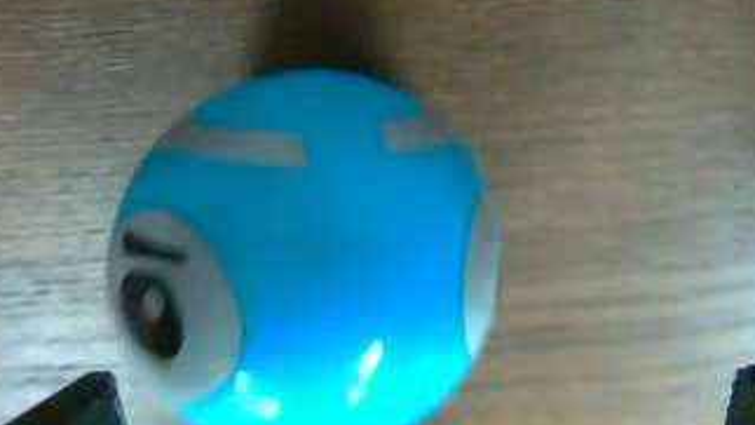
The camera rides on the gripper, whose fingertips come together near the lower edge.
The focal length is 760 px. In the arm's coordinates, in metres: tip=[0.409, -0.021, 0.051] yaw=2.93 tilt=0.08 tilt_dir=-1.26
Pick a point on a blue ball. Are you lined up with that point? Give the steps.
Blue ball: pixel (305, 243)
Spot straight below the gripper: (433, 354)
Offset right in the image ≈ -0.017 m
Offset up in the image ≈ 0.017 m
Image right, in the arm's axes = (cos(yaw), sin(yaw)) = (cos(2.93), sin(2.93)) = (-0.978, 0.210)
Image up, in the arm's axes = (-sin(yaw), cos(yaw)) = (-0.210, -0.978)
Move = offset right × image right + offset up × image up = -0.017 × (-0.978, 0.210) + 0.017 × (-0.210, -0.978) = (0.013, -0.020) m
Target = tip + move = (0.409, -0.021) + (0.013, -0.020) = (0.422, -0.041) m
Length of the move = √(0.013² + (-0.020)²) = 0.024 m
Lined up (within 0.02 m)? 0.024 ≥ 0.02, so no
